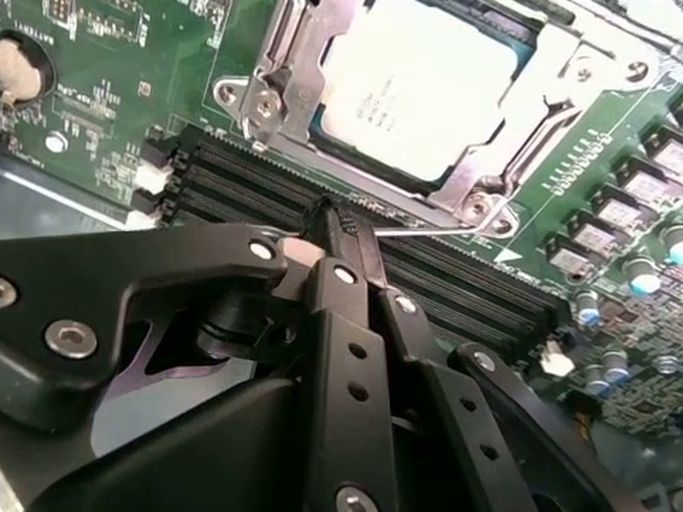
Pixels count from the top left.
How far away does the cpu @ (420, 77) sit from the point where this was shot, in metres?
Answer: Close to 0.149 metres.
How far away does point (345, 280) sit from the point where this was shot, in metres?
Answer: Close to 0.124 metres.
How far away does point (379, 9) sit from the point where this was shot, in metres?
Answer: Close to 0.140 metres.
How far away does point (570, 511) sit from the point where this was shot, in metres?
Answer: Close to 0.100 metres.
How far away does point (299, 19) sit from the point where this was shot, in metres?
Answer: Close to 0.146 metres.
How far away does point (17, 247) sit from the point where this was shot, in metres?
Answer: Close to 0.080 metres.
